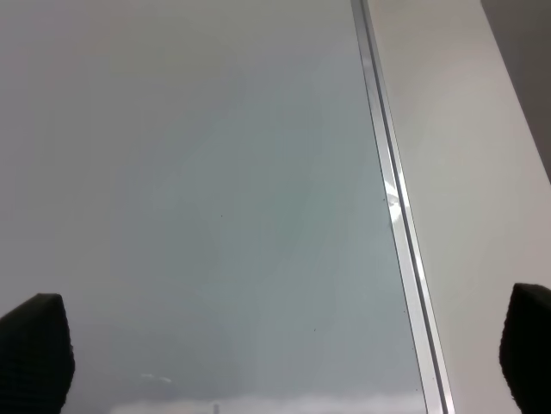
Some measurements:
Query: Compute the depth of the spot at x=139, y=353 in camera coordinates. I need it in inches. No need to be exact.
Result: 13 in
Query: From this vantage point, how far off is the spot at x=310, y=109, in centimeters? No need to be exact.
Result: 47 cm
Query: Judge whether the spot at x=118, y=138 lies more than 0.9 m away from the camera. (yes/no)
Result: no
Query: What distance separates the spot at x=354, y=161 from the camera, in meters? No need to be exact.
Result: 0.44 m
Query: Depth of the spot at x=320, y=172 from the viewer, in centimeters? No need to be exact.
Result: 43 cm
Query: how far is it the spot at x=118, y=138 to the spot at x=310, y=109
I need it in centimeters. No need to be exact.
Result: 17 cm
